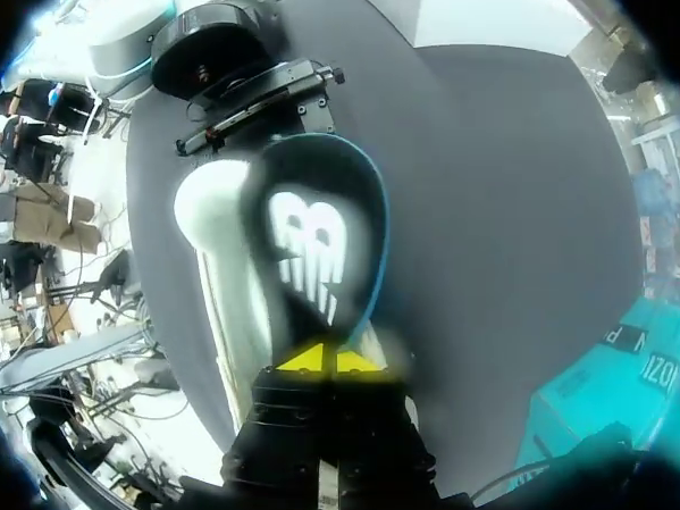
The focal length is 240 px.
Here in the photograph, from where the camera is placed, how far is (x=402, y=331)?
182mm

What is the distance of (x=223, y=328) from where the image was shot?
106 mm

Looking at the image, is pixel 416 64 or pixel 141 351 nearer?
pixel 416 64

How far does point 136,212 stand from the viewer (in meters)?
0.217

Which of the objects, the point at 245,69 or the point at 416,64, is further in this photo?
the point at 416,64

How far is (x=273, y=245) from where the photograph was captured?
120 millimetres

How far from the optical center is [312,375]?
0.263 ft

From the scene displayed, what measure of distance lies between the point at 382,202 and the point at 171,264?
0.731ft

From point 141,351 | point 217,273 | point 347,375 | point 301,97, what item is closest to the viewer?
point 347,375

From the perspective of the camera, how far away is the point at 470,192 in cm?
17.0

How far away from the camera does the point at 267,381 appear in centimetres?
7.6

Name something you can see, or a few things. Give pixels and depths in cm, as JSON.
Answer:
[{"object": "sneaker", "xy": [217, 266], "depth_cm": 10.8}]

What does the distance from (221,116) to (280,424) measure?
18.9 centimetres

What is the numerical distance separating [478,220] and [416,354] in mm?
122

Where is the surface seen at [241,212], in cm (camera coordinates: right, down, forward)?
(-5.2, -2.2, 11.7)

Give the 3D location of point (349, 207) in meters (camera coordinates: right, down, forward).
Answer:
(0.004, -0.024, 0.117)

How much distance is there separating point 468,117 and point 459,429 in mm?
305

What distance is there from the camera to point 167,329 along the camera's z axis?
21.6cm
